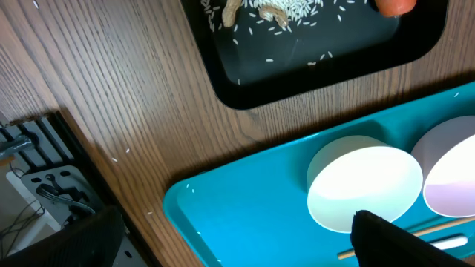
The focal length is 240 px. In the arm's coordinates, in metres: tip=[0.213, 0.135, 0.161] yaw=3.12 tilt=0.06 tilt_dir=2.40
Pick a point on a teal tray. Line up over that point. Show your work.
Teal tray: at (236, 211)
Spot straight below the gripper: (231, 95)
Error right in the picture ≈ 0.006 m
Error up in the picture ≈ -0.175 m
Picture right, in the arm's axes = (cos(yaw), sin(yaw)) = (cos(3.12), sin(3.12)) = (-1.000, 0.022)
Picture up, in the arm's axes = (-sin(yaw), cos(yaw)) = (-0.022, -1.000)
Move = error right · picture right + error up · picture up = 0.006 · (-1.000, 0.022) + (-0.175) · (-0.022, -1.000) = (-0.002, 0.175) m
Goal = tip + move = (0.213, 0.135) + (-0.002, 0.175) = (0.211, 0.310) m
Length of the move = √((-0.002)² + 0.175²) = 0.175 m
Already lined up (within 0.02 m)? 0.175 ≥ 0.02, so no
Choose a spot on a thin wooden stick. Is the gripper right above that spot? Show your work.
Thin wooden stick: at (449, 225)
Spot straight below the gripper: (231, 95)
Error right in the picture ≈ 0.318 m
Error up in the picture ≈ -0.205 m
Picture right, in the arm's axes = (cos(yaw), sin(yaw)) = (cos(3.12), sin(3.12)) = (-1.000, 0.022)
Picture up, in the arm's axes = (-sin(yaw), cos(yaw)) = (-0.022, -1.000)
Move = error right · picture right + error up · picture up = 0.318 · (-1.000, 0.022) + (-0.205) · (-0.022, -1.000) = (-0.313, 0.212) m
Goal = tip + move = (0.213, 0.135) + (-0.313, 0.212) = (-0.100, 0.347) m
Length of the move = √((-0.313)² + 0.212²) = 0.378 m
Lined up (within 0.02 m)? 0.378 ≥ 0.02, so no
